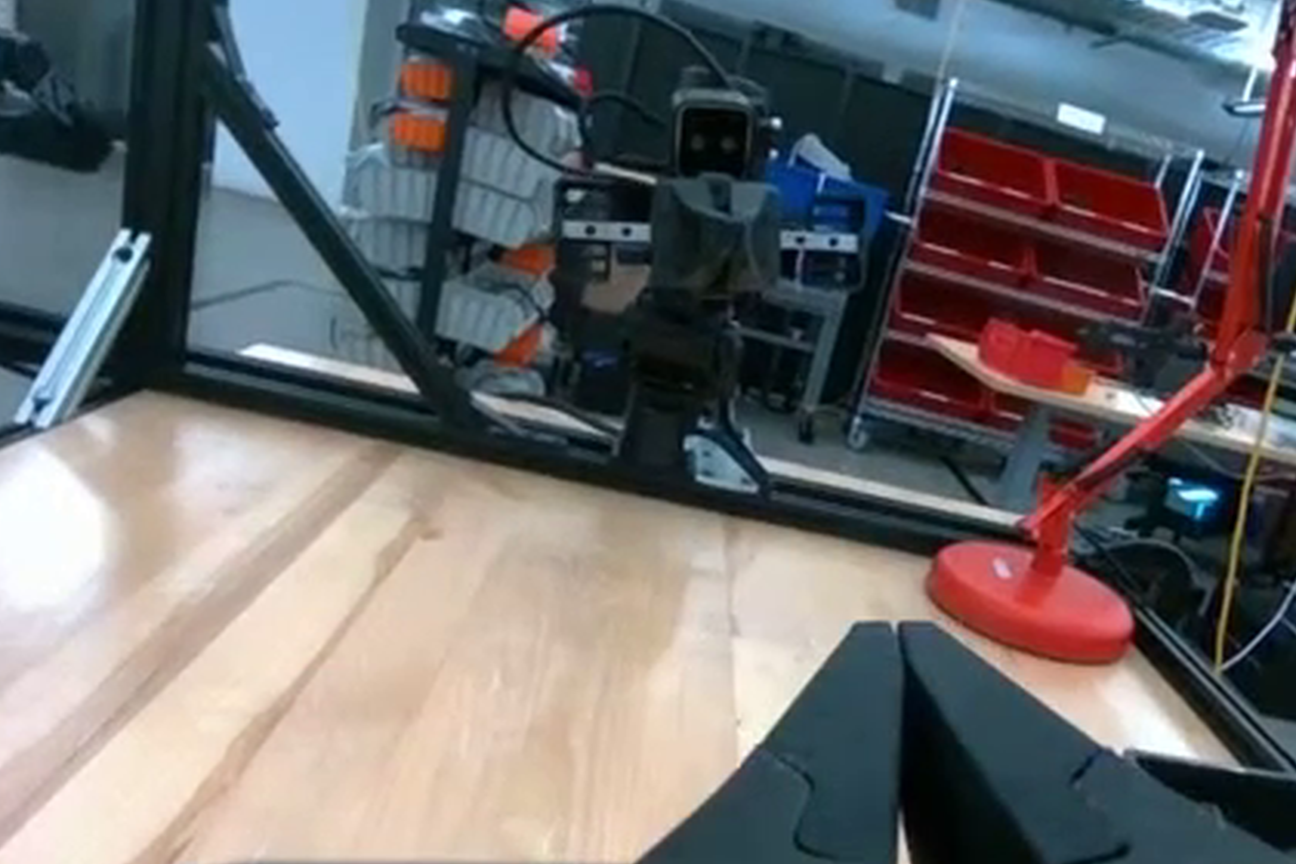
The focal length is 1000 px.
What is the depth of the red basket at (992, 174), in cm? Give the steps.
True size ≈ 53.5 cm
Edge pixels: (940, 157), (1053, 191)
Apparent size = √((1053 − 940)² + (191 − 157)²) = 118 px
Distance from the camera = focal length × true size ÷ apparent size = 1000 × 53.5 ÷ 118 = 453.4 cm
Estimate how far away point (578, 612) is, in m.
0.546
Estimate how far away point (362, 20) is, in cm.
456.0
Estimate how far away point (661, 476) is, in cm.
76.0
